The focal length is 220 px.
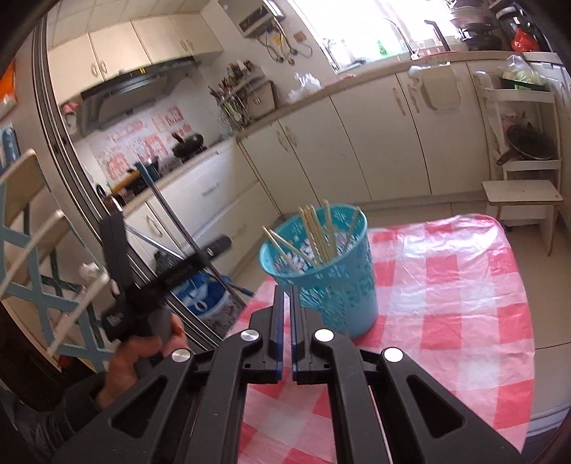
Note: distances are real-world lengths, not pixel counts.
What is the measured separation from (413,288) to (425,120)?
0.903 meters

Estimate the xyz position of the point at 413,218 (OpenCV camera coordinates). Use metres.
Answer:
(0.686, -0.114, 1.053)

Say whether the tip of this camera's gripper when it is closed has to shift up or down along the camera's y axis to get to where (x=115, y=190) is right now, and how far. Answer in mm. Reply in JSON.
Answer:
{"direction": "up", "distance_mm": 170}

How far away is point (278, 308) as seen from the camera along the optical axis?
0.103 metres

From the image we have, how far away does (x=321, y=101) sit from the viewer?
97.8 centimetres

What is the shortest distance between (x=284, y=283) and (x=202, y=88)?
2219 millimetres

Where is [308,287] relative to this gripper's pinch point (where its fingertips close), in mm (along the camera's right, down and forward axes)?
(21, 12, 87)

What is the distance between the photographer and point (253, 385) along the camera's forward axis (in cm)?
28.0

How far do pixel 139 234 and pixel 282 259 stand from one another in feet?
2.323

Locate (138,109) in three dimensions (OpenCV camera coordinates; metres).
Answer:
(-1.224, -1.067, 1.264)

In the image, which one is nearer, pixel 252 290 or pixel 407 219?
pixel 407 219

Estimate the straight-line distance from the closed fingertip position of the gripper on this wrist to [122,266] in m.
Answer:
0.155

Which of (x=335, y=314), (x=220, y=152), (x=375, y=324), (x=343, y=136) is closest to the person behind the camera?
(x=335, y=314)

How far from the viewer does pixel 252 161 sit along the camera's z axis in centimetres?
150.1

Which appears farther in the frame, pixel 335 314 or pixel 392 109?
pixel 392 109

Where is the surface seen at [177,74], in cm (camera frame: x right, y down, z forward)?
(-84.2, -126.3, 117.5)

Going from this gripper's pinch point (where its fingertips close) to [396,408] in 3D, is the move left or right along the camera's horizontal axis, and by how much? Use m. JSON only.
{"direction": "right", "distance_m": 0.032}

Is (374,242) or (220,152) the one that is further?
(220,152)

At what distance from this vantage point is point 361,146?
1.046m

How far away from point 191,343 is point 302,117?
1207 millimetres

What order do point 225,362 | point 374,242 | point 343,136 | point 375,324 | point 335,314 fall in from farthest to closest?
point 343,136 → point 374,242 → point 375,324 → point 335,314 → point 225,362

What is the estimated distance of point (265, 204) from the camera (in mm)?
1610

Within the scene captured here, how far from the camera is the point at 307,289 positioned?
0.719ft

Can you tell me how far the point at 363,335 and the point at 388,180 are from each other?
1.039 meters

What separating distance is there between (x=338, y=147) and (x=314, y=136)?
148 millimetres

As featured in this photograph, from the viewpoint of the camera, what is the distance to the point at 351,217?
10.48 inches

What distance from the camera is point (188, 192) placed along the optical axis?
1158 mm
